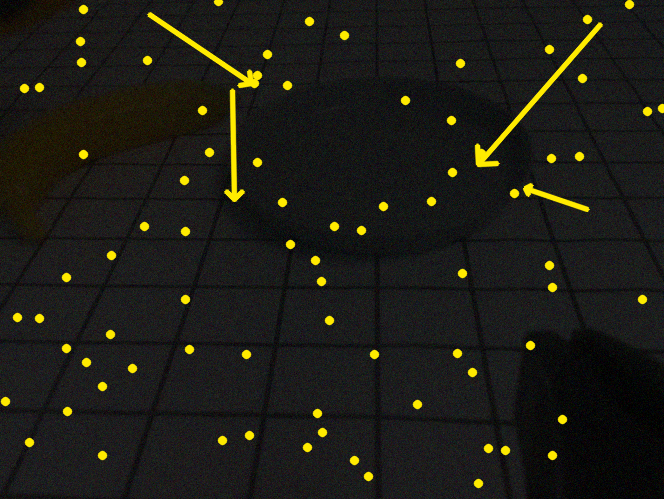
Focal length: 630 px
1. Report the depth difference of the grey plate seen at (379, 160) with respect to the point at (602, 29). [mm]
roughly -167 millimetres
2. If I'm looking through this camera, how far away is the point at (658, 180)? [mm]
roughly 398 millimetres
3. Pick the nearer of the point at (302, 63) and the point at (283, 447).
the point at (283, 447)
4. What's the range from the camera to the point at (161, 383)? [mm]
roughly 291 millimetres
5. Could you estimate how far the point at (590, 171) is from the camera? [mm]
roughly 408 millimetres
